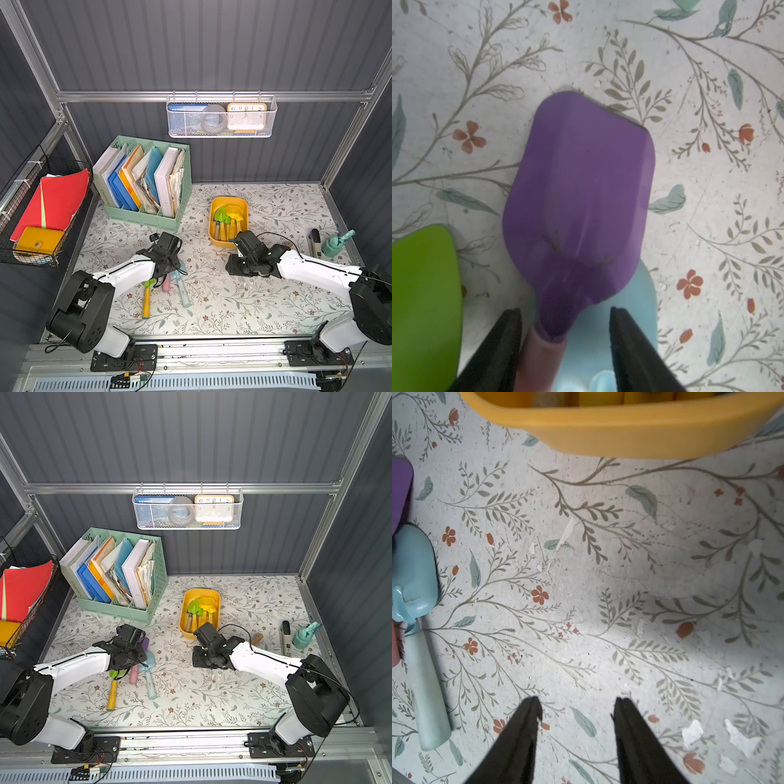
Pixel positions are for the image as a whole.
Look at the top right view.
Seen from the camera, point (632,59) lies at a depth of twelve centimetres.
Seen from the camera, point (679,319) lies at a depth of fourteen centimetres.
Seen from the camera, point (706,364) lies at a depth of fourteen centimetres.
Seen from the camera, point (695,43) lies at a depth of fourteen centimetres.
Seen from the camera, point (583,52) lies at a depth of eleven centimetres.
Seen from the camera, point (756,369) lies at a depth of sixteen centimetres.
